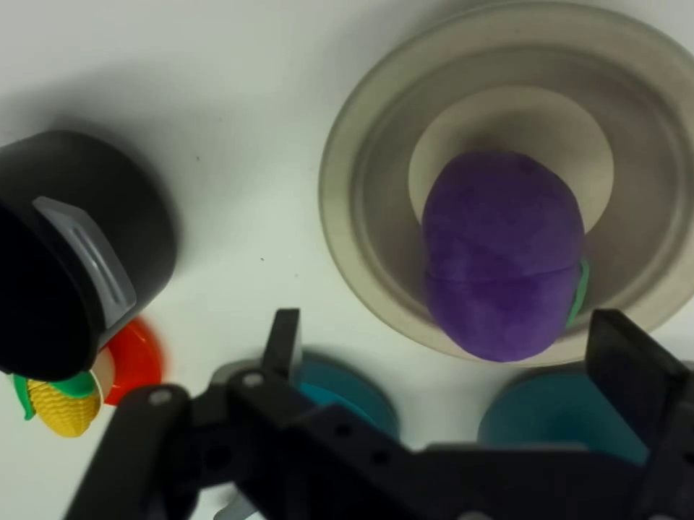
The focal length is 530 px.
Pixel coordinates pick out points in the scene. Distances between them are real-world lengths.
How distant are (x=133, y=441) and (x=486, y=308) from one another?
0.135 meters

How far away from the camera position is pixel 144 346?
347 millimetres

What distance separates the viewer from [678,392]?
11.5 centimetres

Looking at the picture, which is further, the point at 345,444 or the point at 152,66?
the point at 152,66

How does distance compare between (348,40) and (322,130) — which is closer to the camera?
(348,40)

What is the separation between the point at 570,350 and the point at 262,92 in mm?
185

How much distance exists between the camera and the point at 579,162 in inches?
8.97

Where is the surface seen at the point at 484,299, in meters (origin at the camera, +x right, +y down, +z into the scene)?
(0.050, 0.014, 0.193)

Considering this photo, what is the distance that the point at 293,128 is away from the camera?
25.6 cm

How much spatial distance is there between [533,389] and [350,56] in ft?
0.634

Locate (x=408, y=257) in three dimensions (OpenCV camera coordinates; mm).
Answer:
(29, -1, 252)

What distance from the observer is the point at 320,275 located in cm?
29.6

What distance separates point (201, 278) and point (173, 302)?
1.24 inches

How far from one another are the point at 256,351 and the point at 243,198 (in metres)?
0.106

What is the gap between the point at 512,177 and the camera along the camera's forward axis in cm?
19.4

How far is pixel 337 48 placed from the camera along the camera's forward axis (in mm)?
233

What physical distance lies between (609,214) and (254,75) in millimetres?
170

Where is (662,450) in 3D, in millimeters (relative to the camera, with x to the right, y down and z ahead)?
(52, 31, 88)

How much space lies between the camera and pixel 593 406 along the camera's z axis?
0.260 meters

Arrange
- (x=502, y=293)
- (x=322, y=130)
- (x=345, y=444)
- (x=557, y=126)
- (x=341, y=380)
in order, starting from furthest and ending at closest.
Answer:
(x=341, y=380)
(x=322, y=130)
(x=557, y=126)
(x=502, y=293)
(x=345, y=444)

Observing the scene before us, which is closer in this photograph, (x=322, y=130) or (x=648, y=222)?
(x=648, y=222)

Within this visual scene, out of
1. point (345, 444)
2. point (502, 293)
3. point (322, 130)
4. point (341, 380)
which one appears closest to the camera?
point (345, 444)

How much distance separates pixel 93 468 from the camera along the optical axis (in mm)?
89
